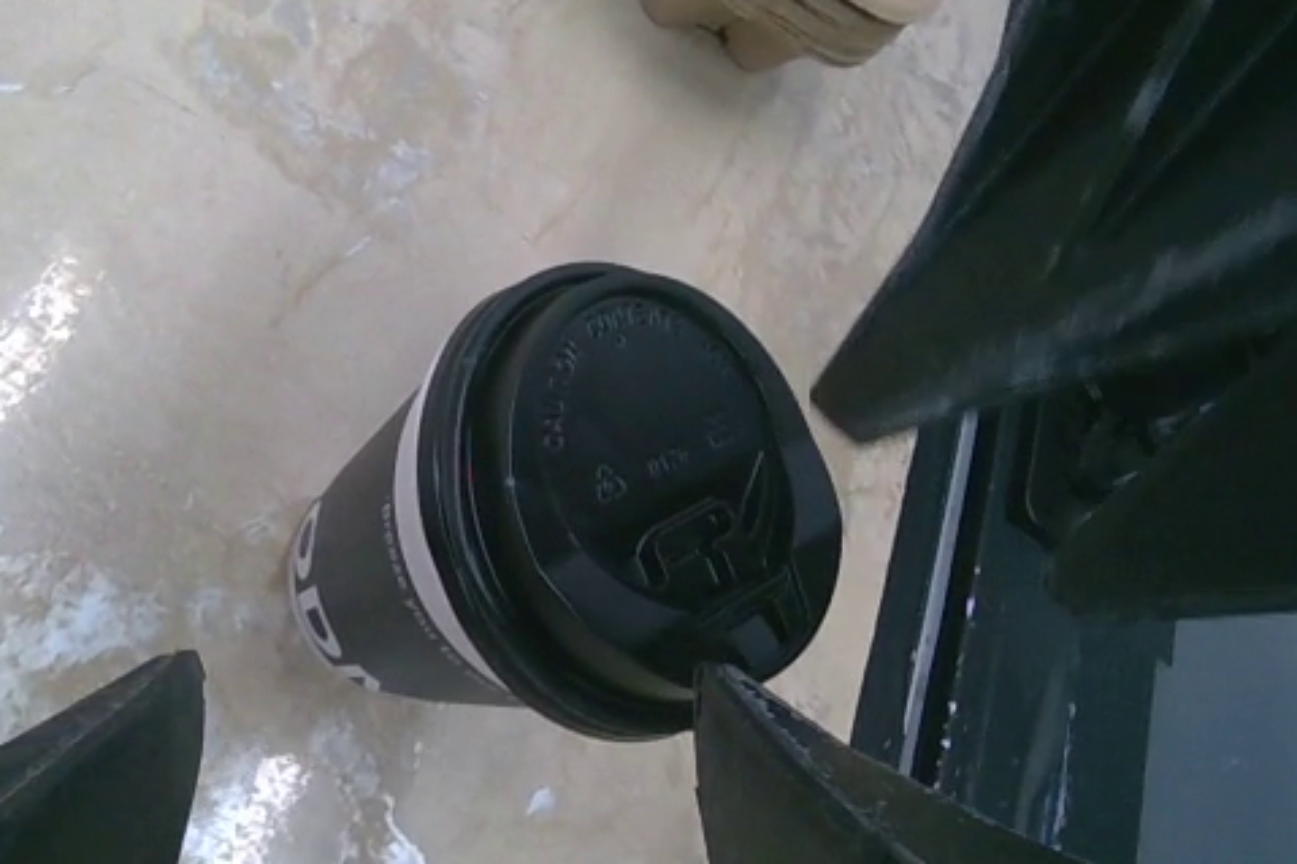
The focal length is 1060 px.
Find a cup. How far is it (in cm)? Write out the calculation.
Position in the image: (588, 515)
Edge pixels: (416, 395), (762, 678)
Apparent size = sqrt((762 - 416)^2 + (678 - 395)^2) = 447 px
Physical size: about 7.8 cm
Distance = focal length * physical size / apparent size = 1060 * 7.8 / 447 = 18.5 cm
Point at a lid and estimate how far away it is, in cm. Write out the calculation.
Position in the image: (637, 429)
Edge pixels: (644, 276), (658, 696)
Apparent size = sqrt((658 - 644)^2 + (696 - 276)^2) = 420 px
Physical size: about 7.7 cm
Distance = focal length * physical size / apparent size = 1060 * 7.7 / 420 = 19.4 cm
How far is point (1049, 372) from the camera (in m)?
0.122
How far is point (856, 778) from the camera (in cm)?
10.0
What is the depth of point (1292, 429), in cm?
16.2
